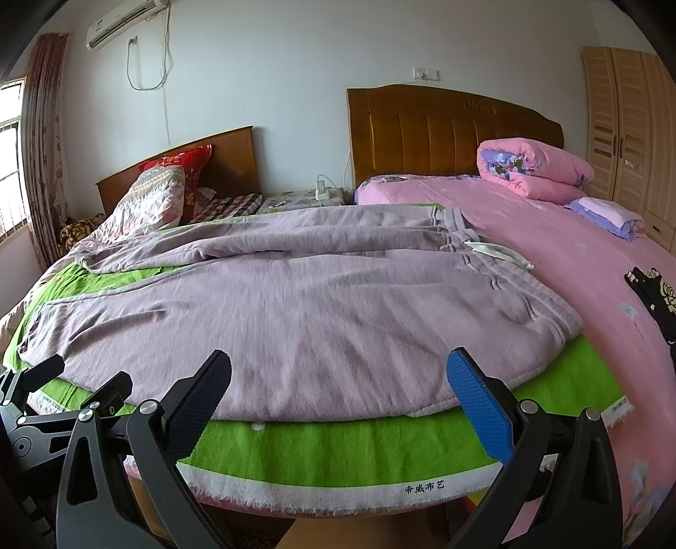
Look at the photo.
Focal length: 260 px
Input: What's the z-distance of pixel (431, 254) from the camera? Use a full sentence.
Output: From the lens, pixel (431, 254) is about 372 mm away.
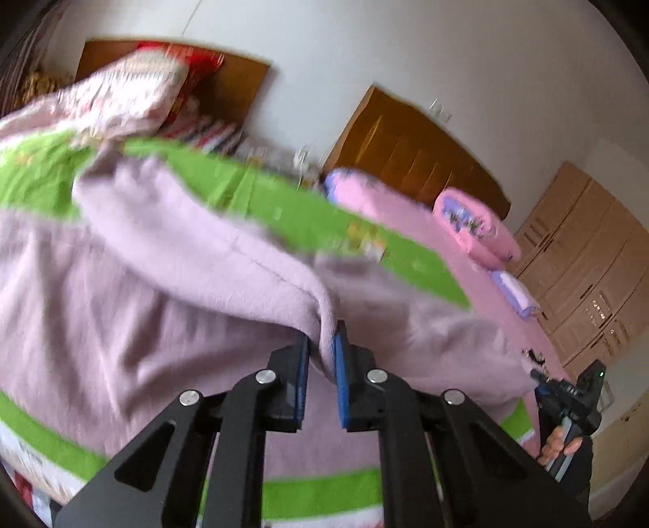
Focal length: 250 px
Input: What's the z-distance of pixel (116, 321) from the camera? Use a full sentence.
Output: From the lens, pixel (116, 321) is about 149 mm away.
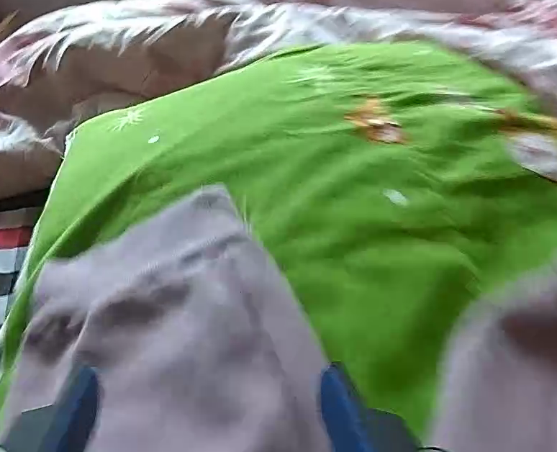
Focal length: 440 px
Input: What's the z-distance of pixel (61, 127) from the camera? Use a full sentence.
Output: From the lens, pixel (61, 127) is about 608 mm away.
